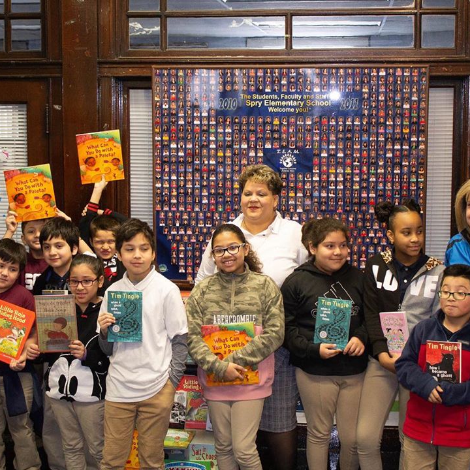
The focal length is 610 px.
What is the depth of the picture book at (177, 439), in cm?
355.1
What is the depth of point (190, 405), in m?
3.711
